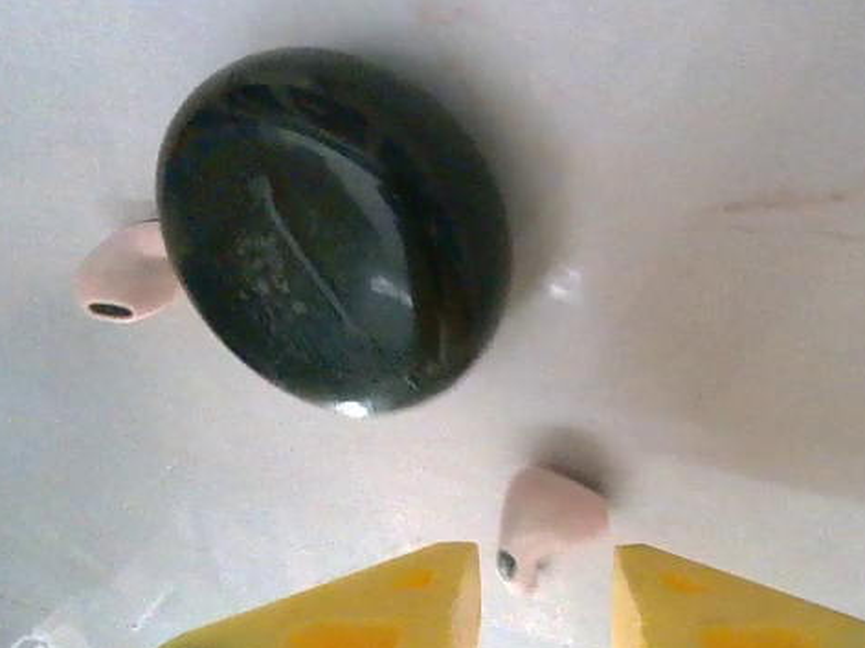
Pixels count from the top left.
Report the horizontal and vertical correction that brings the gripper in line with the earbud @ (125, 281). Slide 6.8 cm left and 2.5 cm up.
how far do I still have to push forward to be even with the earbud @ (125, 281) I'd say 3.7 cm.
